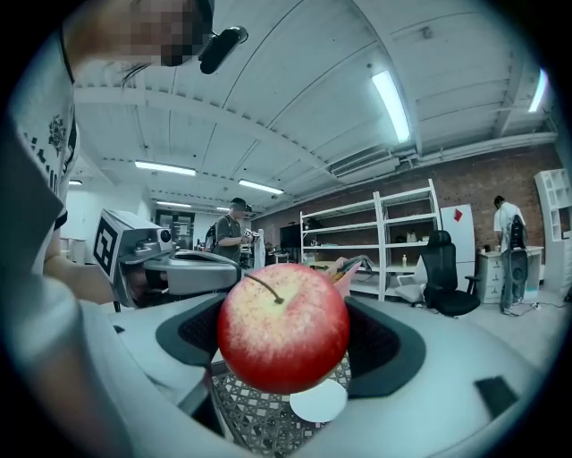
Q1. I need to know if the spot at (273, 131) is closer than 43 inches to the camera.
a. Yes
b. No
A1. b. No

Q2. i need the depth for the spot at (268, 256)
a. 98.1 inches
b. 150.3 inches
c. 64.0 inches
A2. b. 150.3 inches

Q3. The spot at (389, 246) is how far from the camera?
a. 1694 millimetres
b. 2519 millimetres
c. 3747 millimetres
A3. a. 1694 millimetres

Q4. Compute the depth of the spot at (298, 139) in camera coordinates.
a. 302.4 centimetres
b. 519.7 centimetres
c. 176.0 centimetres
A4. c. 176.0 centimetres

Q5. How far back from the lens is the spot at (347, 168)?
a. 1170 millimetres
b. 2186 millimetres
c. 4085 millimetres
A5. b. 2186 millimetres

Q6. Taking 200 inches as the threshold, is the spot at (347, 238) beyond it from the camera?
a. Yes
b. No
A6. b. No

